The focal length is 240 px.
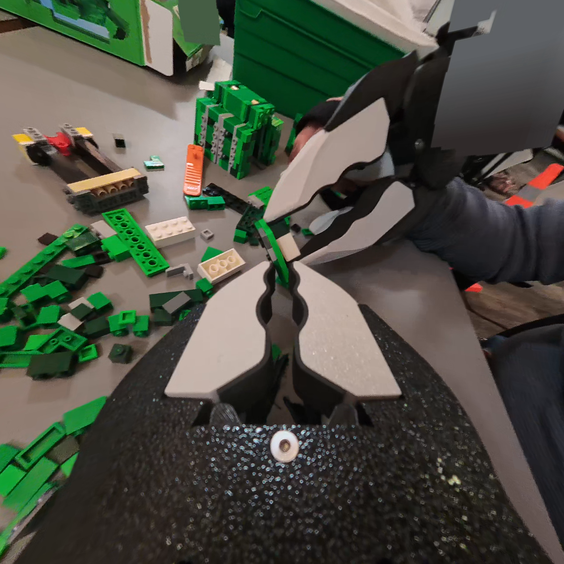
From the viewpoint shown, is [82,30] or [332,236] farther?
[82,30]

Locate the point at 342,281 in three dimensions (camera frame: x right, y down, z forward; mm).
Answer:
(59, 0, 228)

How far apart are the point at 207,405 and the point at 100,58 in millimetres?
452

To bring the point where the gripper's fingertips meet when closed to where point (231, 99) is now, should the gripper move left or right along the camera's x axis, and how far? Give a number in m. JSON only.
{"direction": "left", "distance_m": 0.049}

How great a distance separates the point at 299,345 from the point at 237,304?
31mm

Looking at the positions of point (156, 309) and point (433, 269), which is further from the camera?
point (433, 269)

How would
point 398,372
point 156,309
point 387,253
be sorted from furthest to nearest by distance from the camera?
1. point 387,253
2. point 156,309
3. point 398,372

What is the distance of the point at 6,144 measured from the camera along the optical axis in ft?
0.613

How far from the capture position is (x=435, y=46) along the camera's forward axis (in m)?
0.290

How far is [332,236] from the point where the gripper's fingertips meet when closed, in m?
0.036

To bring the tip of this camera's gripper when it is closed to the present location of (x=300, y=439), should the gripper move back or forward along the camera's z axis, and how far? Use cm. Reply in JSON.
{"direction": "back", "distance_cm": 9.3}

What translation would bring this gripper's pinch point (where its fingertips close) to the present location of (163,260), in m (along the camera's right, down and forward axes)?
(-0.086, -0.006, 0.027)

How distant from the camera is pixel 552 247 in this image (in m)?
0.257

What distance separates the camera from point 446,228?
278mm

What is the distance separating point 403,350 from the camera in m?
0.076

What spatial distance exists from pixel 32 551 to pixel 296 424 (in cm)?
12.6

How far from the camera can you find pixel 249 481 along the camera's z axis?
0.045 meters

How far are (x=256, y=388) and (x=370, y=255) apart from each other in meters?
0.231

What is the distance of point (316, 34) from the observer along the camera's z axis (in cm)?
30.9

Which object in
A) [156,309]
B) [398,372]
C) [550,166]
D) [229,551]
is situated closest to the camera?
[229,551]

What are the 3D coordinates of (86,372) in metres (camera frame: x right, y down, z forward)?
(-0.104, 0.048, 0.126)

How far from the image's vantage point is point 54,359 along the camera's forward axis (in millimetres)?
118

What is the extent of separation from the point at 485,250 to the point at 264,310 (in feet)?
1.028

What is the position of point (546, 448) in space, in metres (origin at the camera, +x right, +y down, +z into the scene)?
(0.247, 0.155, 0.221)

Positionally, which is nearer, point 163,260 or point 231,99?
point 163,260

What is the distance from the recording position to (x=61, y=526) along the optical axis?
0.042m

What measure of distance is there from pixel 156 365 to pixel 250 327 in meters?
0.031
